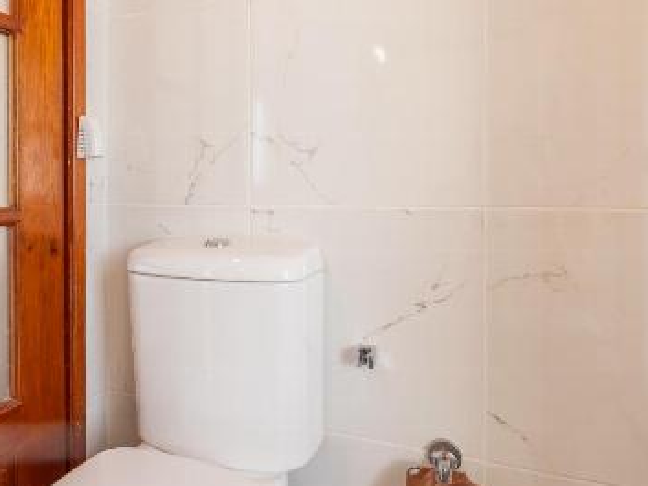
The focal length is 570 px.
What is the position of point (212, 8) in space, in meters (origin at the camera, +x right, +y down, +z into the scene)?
(-0.22, -0.45, 1.04)

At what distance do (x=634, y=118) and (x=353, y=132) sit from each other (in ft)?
1.31

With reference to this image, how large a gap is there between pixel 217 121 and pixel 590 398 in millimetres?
754

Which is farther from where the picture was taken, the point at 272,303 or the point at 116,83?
the point at 116,83

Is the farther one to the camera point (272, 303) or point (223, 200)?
point (223, 200)

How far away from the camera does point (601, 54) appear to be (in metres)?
0.88

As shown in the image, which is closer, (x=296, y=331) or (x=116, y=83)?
(x=296, y=331)

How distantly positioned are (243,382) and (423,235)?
38cm

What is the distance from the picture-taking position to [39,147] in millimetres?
982

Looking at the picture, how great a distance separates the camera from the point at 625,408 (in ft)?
3.02

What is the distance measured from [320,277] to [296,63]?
0.38 m

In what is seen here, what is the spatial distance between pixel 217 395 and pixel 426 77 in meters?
0.62

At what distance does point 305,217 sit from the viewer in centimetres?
103

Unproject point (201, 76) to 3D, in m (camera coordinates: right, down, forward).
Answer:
(-0.24, -0.33, 1.06)

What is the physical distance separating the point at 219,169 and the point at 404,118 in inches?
13.9

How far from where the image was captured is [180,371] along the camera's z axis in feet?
3.14

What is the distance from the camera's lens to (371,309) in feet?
3.31

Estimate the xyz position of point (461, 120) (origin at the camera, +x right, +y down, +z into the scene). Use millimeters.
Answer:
(210, -199, 939)

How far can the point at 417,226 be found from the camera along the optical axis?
974 mm

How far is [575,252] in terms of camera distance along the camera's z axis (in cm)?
92

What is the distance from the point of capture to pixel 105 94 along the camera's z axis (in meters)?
1.12
